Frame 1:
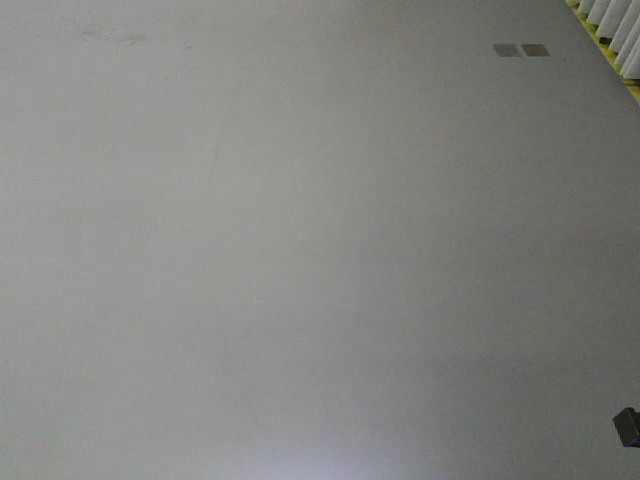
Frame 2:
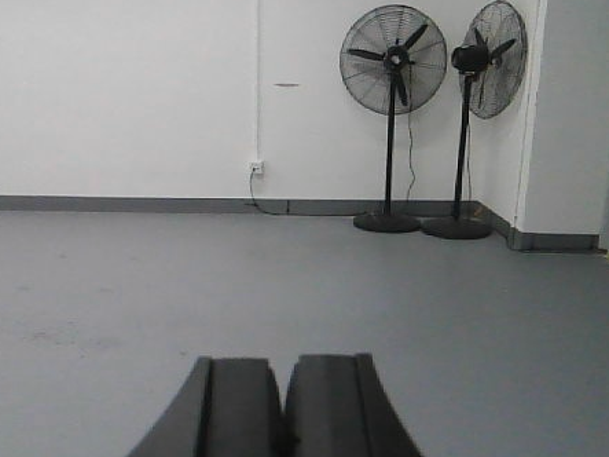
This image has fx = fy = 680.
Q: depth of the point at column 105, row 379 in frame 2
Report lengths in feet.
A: Approximately 6.7 feet.
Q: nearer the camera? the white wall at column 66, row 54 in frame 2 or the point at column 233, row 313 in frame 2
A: The point at column 233, row 313 in frame 2.
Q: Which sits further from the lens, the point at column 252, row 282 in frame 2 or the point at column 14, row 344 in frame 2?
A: The point at column 252, row 282 in frame 2.
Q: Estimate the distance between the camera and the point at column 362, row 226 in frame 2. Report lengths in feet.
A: Approximately 12.7 feet.
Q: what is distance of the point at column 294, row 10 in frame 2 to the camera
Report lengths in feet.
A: Approximately 12.6 feet.
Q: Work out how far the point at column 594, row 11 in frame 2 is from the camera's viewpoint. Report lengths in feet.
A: Approximately 10.5 feet.
